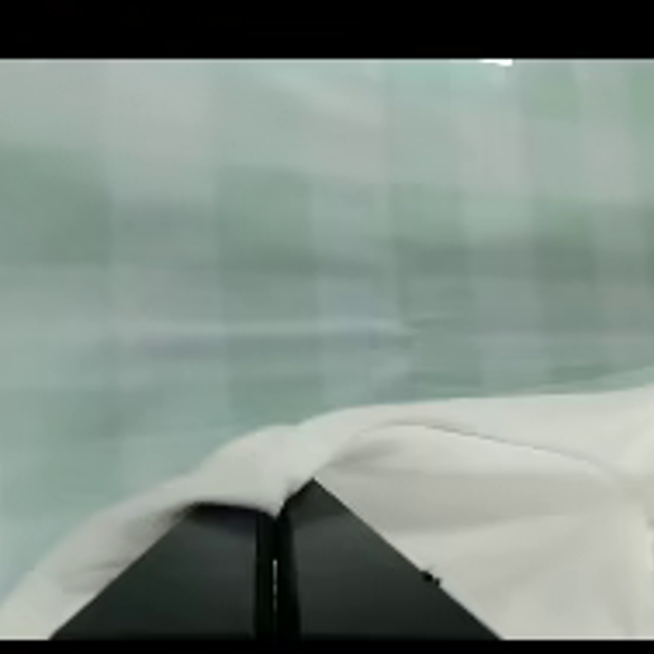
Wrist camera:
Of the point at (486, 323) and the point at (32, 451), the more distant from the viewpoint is the point at (486, 323).
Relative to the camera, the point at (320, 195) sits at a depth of 32.3 cm.
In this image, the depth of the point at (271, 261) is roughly 30.7 cm.
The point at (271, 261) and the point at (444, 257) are 8.2 cm apart.
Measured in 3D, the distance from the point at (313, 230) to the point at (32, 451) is 13.3 cm.
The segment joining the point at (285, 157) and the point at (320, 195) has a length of 2.0 cm.
